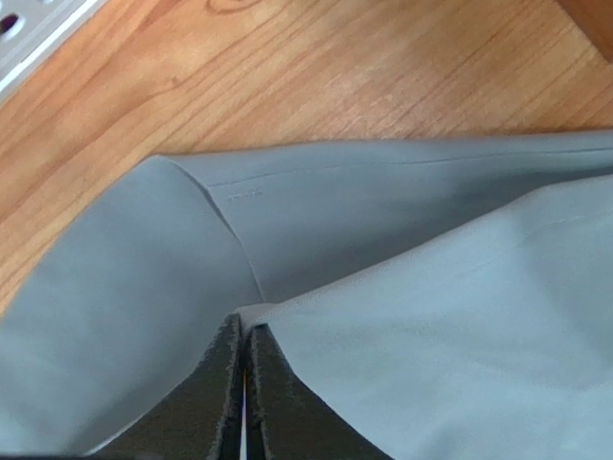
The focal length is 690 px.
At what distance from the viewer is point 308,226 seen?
175 mm

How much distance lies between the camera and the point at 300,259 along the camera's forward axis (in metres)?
0.175

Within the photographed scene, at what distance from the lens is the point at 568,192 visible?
6.96 inches

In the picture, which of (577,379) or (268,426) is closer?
(268,426)

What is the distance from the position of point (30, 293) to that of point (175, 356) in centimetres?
4.0

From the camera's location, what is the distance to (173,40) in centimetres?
16.9

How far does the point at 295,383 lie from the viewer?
4.22 inches

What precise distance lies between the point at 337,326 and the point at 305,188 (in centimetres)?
3.6

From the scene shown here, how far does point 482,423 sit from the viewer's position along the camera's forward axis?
0.601 feet

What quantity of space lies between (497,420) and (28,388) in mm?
123

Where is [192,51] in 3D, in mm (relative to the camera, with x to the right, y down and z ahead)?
(-29, -44, 169)

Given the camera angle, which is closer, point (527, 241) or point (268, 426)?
point (268, 426)

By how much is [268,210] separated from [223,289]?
0.023m

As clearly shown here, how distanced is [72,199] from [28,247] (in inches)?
0.66

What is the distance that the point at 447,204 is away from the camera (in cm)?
17.8

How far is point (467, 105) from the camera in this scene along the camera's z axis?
17.7 cm

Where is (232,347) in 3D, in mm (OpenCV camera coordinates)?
(-14, 21, 125)

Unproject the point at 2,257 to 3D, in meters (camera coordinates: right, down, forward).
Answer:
(-0.077, 0.007, 0.169)

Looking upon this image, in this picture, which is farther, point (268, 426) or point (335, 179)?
point (335, 179)

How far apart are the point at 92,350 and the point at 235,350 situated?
0.213 feet

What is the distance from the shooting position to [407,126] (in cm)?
17.6
